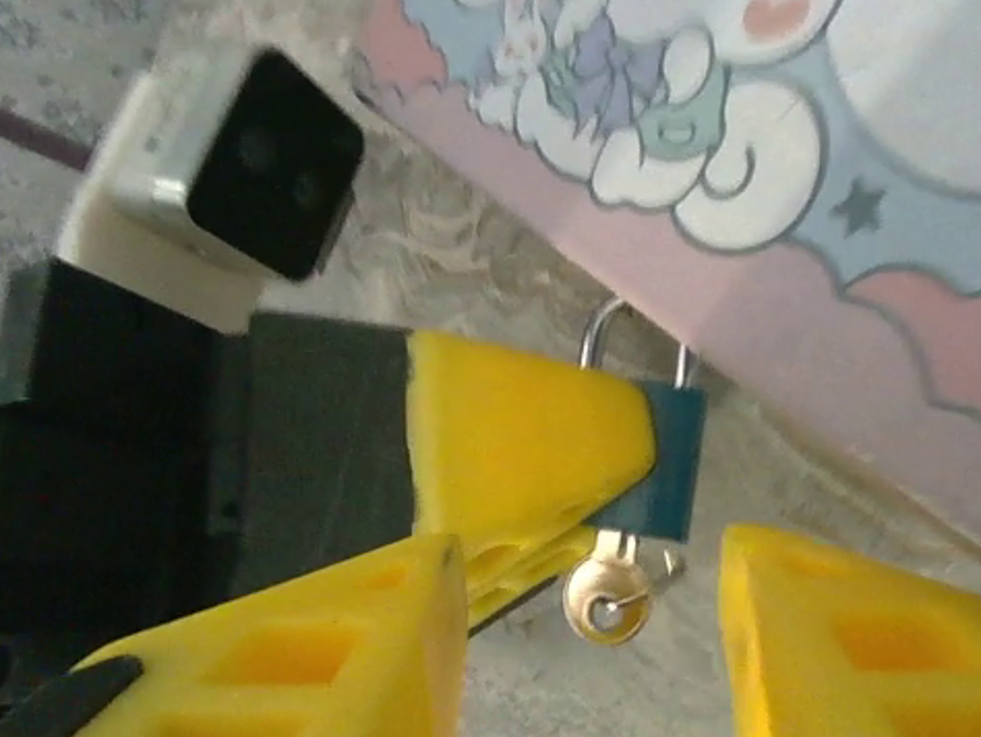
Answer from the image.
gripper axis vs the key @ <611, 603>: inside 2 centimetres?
no
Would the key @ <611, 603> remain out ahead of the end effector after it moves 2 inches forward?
no
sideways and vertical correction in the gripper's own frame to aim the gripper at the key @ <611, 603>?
right: 0.4 centimetres and down: 4.0 centimetres
